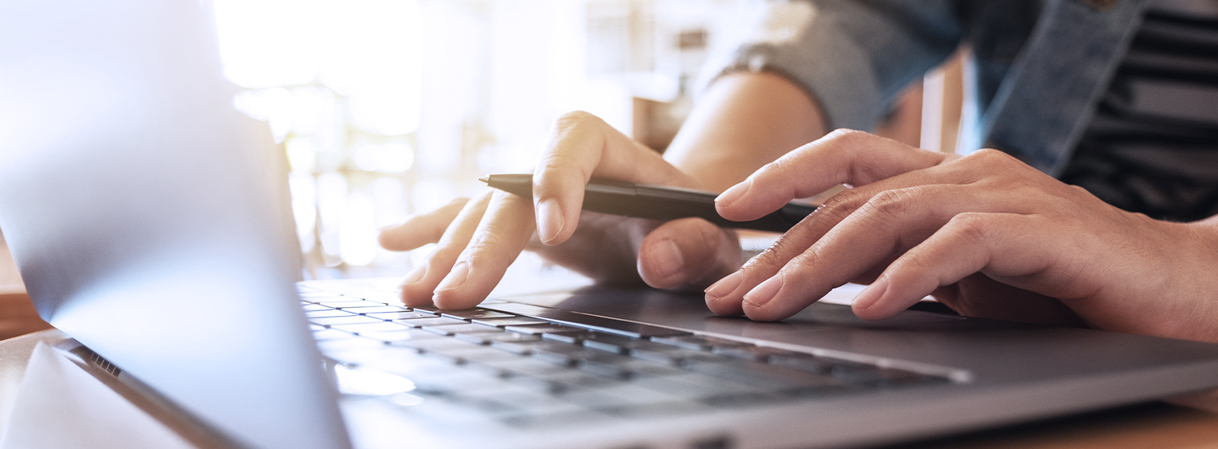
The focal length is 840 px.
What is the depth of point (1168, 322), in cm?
42.9
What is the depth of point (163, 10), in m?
0.263
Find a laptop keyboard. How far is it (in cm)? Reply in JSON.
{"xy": [569, 362], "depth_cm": 29.4}
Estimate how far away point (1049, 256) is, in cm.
40.7
